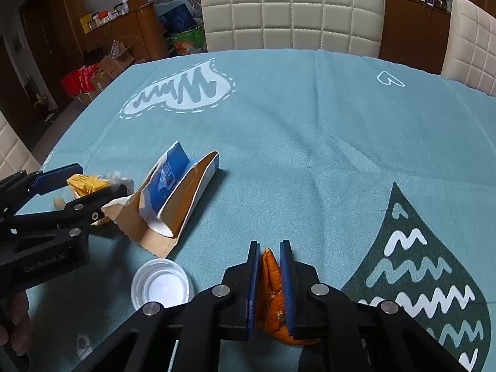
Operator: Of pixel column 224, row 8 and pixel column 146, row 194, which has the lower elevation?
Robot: Pixel column 146, row 194
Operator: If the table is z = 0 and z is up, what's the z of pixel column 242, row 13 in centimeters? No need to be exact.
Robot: 5 cm
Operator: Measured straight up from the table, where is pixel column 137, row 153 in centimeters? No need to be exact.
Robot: 0 cm
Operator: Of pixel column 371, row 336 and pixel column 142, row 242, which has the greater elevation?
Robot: Pixel column 371, row 336
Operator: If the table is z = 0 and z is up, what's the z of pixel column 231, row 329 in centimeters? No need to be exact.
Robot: 5 cm
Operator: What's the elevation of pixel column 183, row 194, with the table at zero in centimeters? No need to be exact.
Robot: 2 cm
